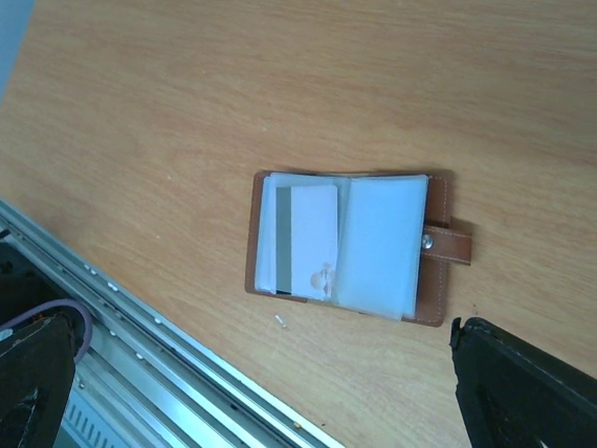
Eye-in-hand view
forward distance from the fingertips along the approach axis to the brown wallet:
156 mm
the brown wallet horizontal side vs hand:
right
